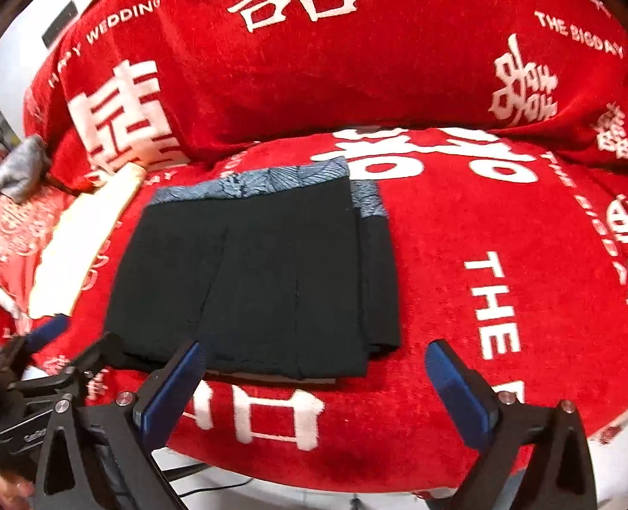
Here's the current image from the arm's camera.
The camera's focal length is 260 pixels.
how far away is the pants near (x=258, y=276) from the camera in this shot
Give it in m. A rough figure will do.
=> 0.19
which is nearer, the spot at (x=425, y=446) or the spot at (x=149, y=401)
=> spot at (x=149, y=401)
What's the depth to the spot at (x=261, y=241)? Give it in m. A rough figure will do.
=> 0.21
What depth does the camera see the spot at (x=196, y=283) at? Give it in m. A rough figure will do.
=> 0.20
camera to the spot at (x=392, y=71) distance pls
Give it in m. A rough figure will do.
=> 0.33
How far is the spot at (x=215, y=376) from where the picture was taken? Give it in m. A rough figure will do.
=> 0.22
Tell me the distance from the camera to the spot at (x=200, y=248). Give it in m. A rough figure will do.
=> 0.22
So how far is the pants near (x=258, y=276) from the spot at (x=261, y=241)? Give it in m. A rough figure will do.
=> 0.03
